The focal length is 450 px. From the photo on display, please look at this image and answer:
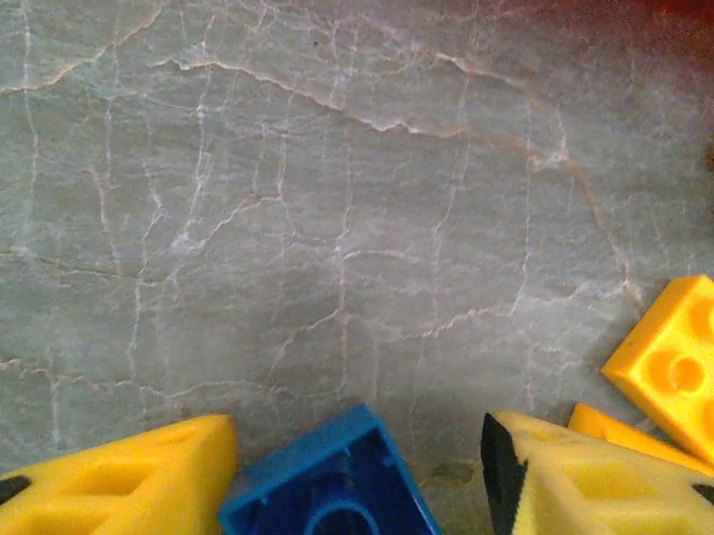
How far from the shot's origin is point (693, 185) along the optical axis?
0.12 m

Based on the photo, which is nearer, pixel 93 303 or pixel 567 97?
pixel 93 303

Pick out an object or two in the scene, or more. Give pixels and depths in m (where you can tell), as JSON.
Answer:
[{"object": "blue lego", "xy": [326, 494]}, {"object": "grey table", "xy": [332, 201], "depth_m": 0.108}]

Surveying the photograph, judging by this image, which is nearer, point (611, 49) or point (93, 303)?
point (93, 303)

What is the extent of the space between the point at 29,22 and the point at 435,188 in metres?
0.10

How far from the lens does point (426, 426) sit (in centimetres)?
10.3

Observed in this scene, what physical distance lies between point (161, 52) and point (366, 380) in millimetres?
92

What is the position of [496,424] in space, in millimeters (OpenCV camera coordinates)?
(26, 29, 83)

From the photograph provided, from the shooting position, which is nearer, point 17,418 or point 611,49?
point 17,418

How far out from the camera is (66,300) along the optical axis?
0.10 m

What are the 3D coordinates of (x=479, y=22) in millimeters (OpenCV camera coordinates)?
(32, -64, 118)

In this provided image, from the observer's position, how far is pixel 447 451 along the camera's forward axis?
0.10 meters

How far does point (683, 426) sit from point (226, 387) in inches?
4.01

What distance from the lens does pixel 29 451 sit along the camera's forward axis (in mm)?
93

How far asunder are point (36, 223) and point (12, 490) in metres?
0.06

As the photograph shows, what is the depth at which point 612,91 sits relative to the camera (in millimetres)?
121

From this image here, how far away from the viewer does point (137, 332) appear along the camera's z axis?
0.10 metres

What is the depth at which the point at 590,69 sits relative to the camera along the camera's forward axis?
0.396 feet
